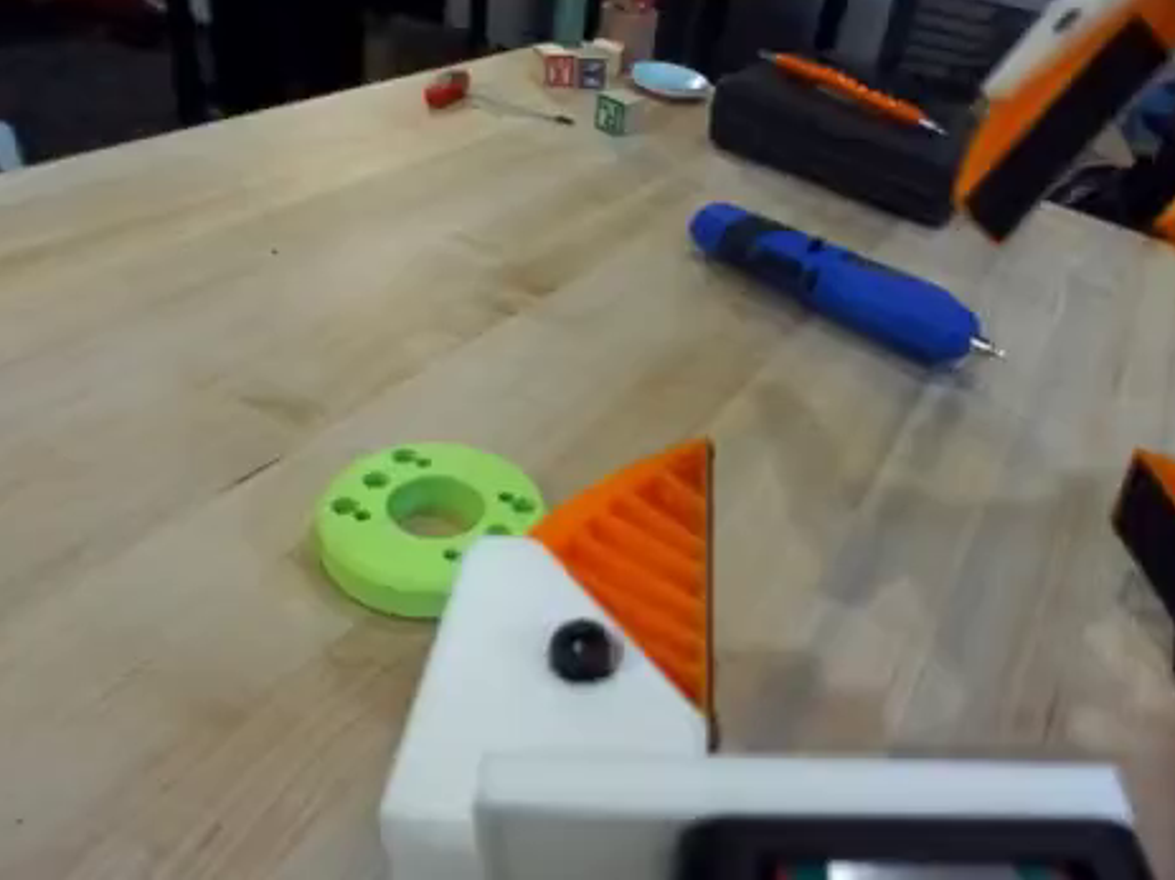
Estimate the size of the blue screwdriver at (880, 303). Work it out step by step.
Actual size ≈ 22.3 cm
Edges: (692, 220), (996, 355)
Apparent size = √((996 - 692)² + (355 - 220)²) = 333 px
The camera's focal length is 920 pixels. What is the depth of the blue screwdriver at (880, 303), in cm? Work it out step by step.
Depth = focal length × actual size / apparent size = 920 × 22.3 / 333 = 61.6 cm
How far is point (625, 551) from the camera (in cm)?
18.7
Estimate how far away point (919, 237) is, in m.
0.759
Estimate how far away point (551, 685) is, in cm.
15.8
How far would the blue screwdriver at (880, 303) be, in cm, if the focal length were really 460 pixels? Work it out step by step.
Depth = focal length × actual size / apparent size = 460 × 22.3 / 333 = 30.8 cm
